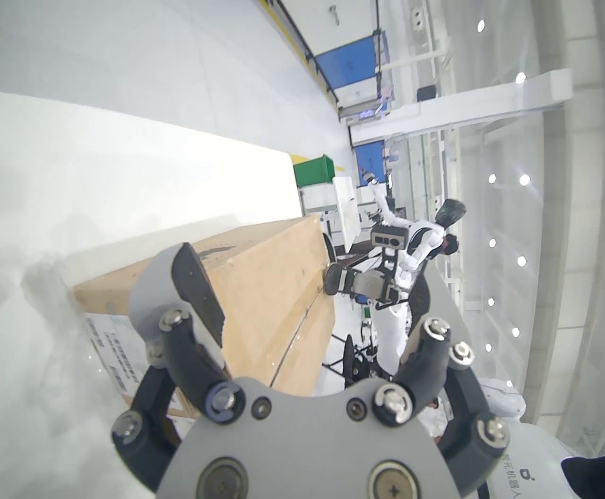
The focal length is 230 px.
the white printed label seen at (110,344) distance from viewpoint (centimetres) ... 20.2
the point at (476,46) distance from the white printed label seen at (110,344) (centimetres) ... 703.1
the point at (493,66) camera range (centimetres) ... 408.9
the point at (454,398) depth value (centimetres) ... 7.3
range the point at (454,398) to the point at (493,66) (centimetres) ... 655.9
viewer distance to the point at (283,92) (centimetres) ... 241.3
proximity winner the point at (486,413) vs the point at (256,90) ... point at (486,413)
